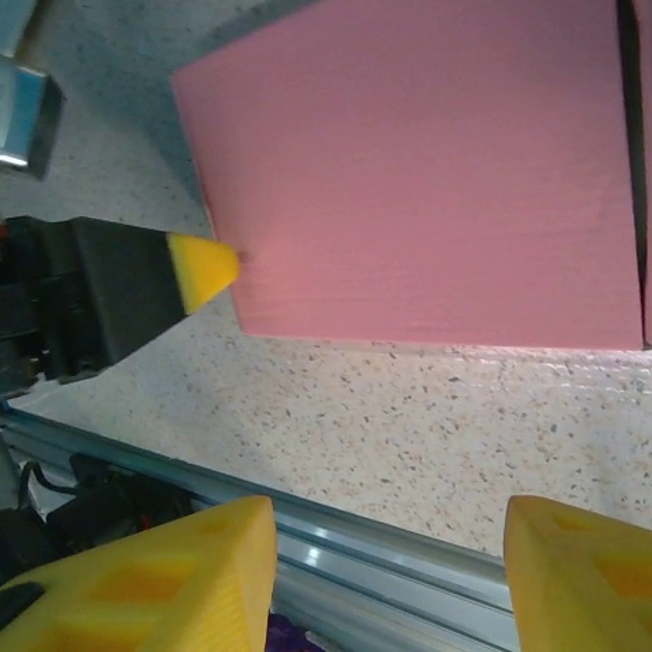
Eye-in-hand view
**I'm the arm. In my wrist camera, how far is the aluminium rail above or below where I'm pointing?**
down 203 mm

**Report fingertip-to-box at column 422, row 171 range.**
132 mm

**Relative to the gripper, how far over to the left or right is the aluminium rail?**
left 21 mm

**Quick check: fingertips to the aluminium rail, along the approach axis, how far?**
179 mm

